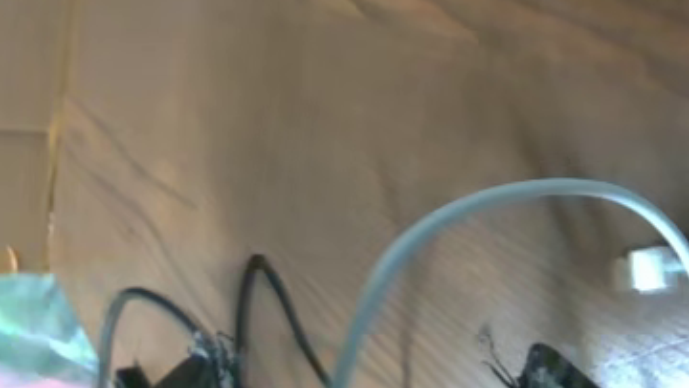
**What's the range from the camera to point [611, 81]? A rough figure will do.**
Around 23 cm.

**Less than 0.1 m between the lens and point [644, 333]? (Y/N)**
N

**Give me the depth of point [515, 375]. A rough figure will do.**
Maybe 27 cm.

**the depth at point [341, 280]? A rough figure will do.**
It's roughly 36 cm from the lens.

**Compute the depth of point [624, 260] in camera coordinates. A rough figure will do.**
Its depth is about 23 cm.

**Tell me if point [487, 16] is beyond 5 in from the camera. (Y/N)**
Y

